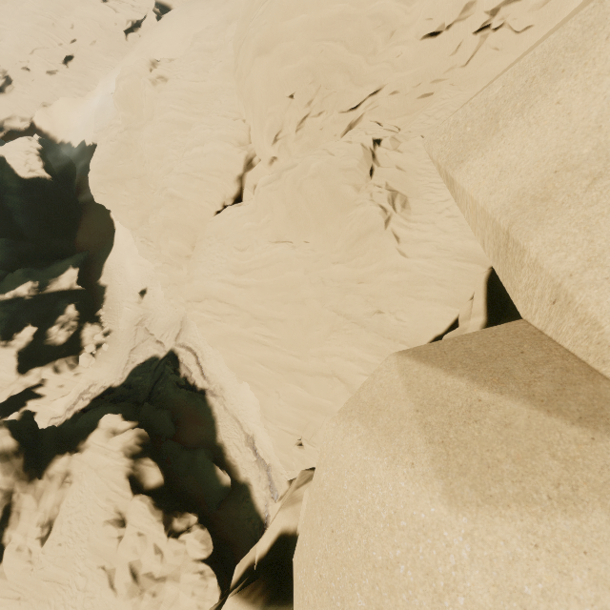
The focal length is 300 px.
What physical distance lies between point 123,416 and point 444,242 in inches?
1106

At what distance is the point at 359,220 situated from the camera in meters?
12.8

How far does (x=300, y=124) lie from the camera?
19.4m

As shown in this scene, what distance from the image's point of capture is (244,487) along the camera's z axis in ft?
77.6

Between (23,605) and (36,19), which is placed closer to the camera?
(23,605)

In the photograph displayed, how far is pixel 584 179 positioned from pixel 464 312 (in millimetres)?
7157

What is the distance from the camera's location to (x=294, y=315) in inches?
674

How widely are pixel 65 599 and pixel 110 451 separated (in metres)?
8.34

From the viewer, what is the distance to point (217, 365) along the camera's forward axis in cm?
3011

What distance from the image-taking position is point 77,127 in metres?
67.1

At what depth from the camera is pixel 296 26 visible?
16.2 m

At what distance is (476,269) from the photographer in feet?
37.0

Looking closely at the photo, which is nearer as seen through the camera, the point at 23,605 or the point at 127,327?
the point at 23,605

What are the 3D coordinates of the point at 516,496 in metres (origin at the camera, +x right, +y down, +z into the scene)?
(0.45, 0.41, 0.65)

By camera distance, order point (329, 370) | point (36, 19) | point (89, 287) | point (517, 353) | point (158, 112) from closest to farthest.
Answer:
point (517, 353), point (329, 370), point (158, 112), point (89, 287), point (36, 19)

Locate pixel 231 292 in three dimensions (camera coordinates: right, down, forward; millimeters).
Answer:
(-4836, -842, 19969)

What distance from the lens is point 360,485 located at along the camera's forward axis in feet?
3.36

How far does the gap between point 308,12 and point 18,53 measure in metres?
85.4

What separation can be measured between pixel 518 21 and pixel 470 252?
10.1 m

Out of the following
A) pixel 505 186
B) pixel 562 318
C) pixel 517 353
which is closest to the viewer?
pixel 562 318

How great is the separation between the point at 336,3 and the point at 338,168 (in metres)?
9.59

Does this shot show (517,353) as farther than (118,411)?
No

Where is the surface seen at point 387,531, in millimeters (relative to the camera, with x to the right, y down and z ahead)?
(226, 622, 837)
